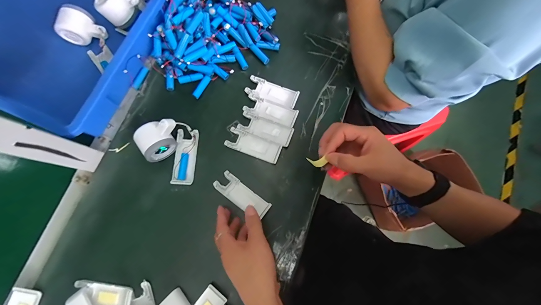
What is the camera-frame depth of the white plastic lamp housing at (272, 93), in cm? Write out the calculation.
Edge pixels: (245, 88), (295, 105)
True span parallel to the image plane: about 10.5 cm
Span in pixels = sqrt((295 - 245)^2 + (105 - 88)^2) = 53 px
Focal length: about 240 px
Depth = focal length * true span / span in pixels = 240 * 10.5 / 53 = 47.5 cm
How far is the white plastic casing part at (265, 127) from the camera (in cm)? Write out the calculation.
Edge pixels: (238, 124), (289, 143)
True span parallel to the image plane: about 10.4 cm
Span in pixels = sqrt((289 - 238)^2 + (143 - 124)^2) = 54 px
Depth = focal length * true span / span in pixels = 240 * 10.4 / 54 = 46.2 cm
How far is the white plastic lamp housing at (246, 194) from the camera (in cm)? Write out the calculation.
Edge pixels: (216, 180), (263, 216)
True span parallel to the image plane: about 10.8 cm
Span in pixels = sqrt((263 - 216)^2 + (216 - 180)^2) = 59 px
Depth = focal length * true span / span in pixels = 240 * 10.8 / 59 = 43.9 cm
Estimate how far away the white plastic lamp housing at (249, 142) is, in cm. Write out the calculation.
Edge pixels: (224, 140), (277, 160)
True span parallel to the image plane: about 10.6 cm
Span in pixels = sqrt((277 - 224)^2 + (160 - 140)^2) = 57 px
Depth = focal length * true span / span in pixels = 240 * 10.6 / 57 = 44.6 cm
